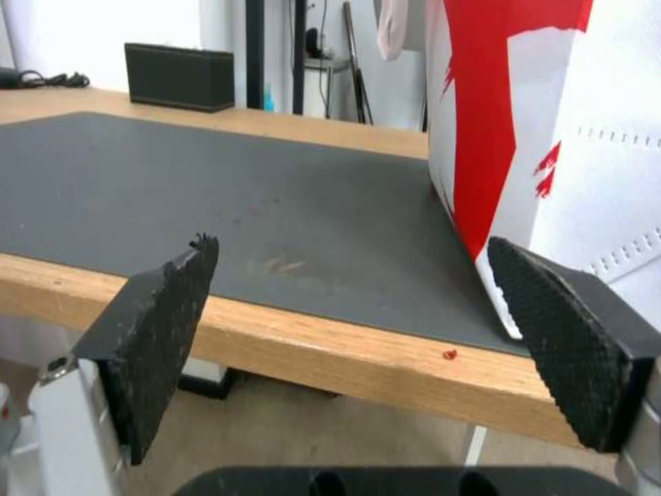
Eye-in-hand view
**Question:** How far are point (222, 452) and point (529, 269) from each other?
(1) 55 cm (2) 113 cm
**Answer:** (2) 113 cm

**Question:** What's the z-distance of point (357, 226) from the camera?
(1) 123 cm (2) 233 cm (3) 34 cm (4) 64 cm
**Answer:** (3) 34 cm

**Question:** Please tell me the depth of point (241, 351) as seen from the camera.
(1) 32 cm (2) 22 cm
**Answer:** (2) 22 cm

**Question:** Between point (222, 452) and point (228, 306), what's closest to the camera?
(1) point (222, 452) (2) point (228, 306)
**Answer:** (2) point (228, 306)

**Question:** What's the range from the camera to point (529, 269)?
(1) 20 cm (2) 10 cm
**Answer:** (2) 10 cm

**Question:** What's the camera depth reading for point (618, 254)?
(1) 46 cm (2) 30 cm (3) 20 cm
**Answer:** (3) 20 cm

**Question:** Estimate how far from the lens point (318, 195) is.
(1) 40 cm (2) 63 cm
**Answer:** (1) 40 cm

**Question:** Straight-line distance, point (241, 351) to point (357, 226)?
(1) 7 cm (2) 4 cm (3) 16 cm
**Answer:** (3) 16 cm

